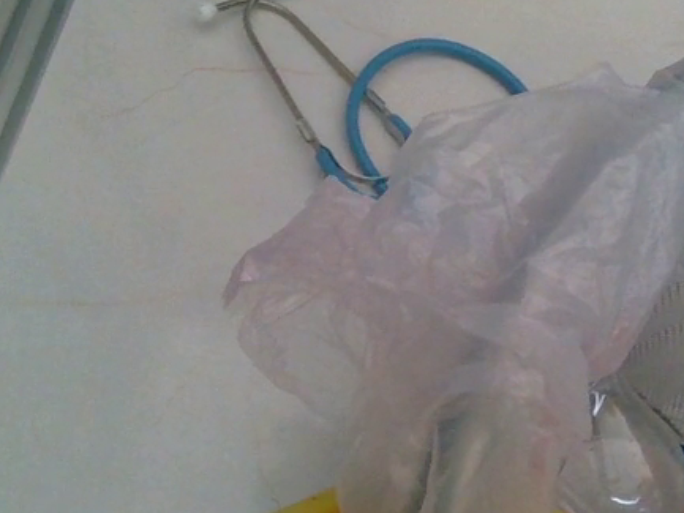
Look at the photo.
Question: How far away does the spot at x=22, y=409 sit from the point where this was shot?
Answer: Approx. 333mm.

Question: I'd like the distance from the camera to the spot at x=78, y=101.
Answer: Approx. 397mm.

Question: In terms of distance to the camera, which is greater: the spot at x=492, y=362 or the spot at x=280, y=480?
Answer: The spot at x=280, y=480.

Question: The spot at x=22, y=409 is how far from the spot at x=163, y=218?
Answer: Approx. 126mm.

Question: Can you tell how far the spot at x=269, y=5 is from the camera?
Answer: Approx. 430mm.

